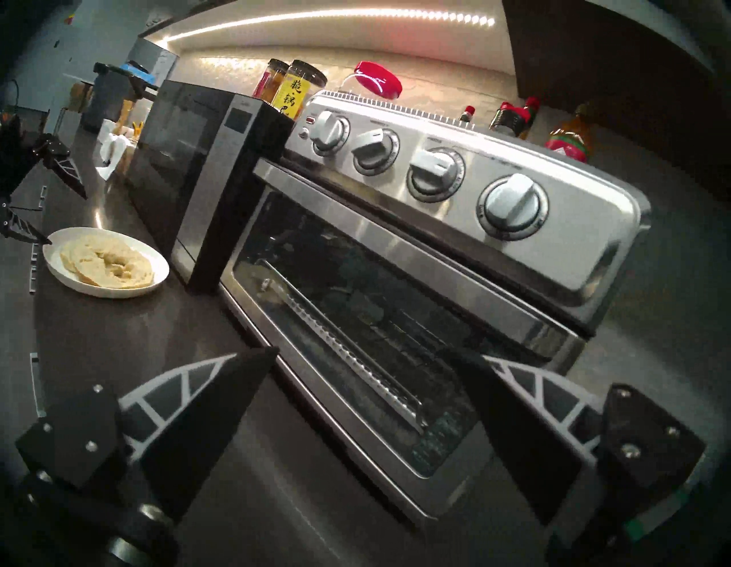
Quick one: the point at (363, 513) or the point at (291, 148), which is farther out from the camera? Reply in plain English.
The point at (291, 148), I'd say.
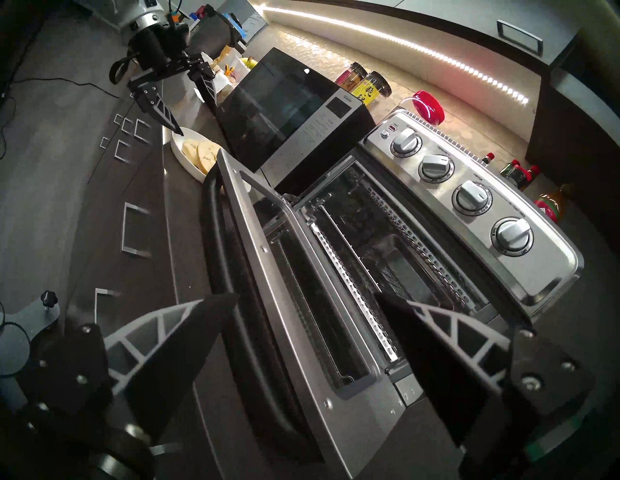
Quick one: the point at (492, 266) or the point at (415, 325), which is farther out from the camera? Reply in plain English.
The point at (492, 266), I'd say.
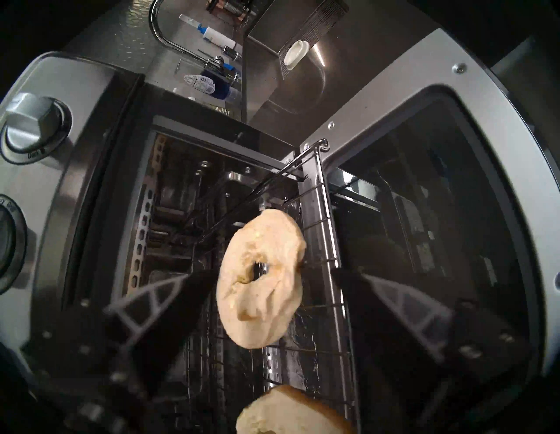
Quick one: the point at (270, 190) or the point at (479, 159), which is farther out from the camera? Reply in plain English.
The point at (270, 190), I'd say.
